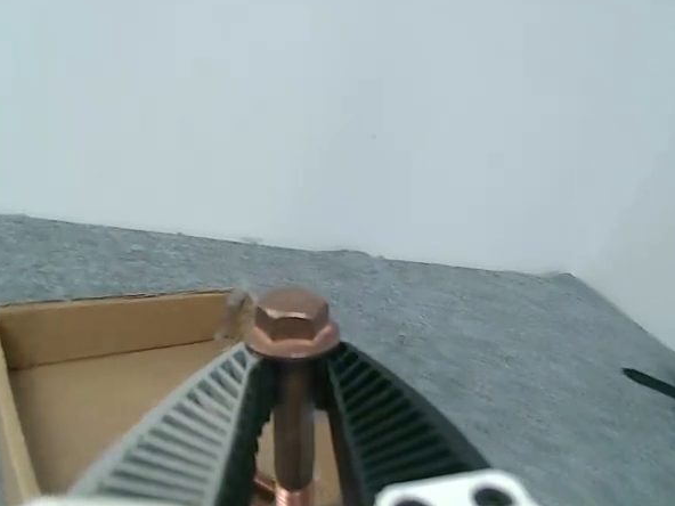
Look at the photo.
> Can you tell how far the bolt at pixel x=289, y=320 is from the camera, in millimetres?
Depth: 113 millimetres.
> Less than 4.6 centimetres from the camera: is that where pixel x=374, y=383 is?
no
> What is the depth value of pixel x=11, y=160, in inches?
Roughly 16.8 inches from the viewpoint.
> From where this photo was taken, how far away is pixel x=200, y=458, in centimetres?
Approximately 8.1 centimetres.
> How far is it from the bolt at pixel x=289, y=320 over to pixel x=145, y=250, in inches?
Straight line: 15.6 inches.
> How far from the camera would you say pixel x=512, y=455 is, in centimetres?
It's roughly 38.5 centimetres from the lens.
